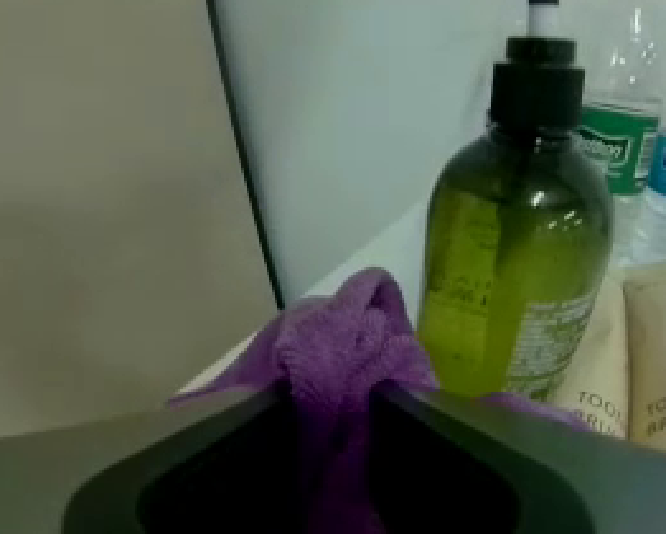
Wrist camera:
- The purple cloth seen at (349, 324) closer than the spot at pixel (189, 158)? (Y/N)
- Y
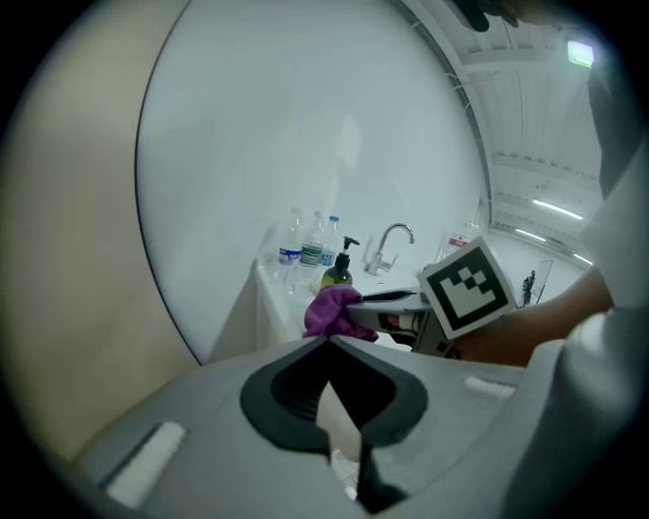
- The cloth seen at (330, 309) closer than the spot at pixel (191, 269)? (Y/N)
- Y
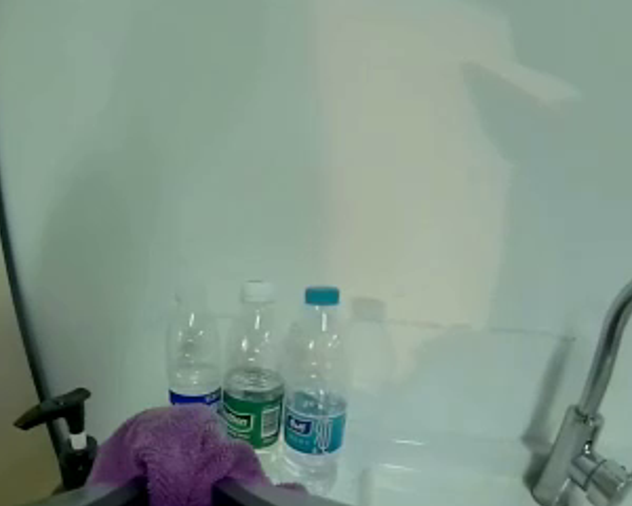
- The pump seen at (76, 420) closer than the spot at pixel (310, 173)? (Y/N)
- Y
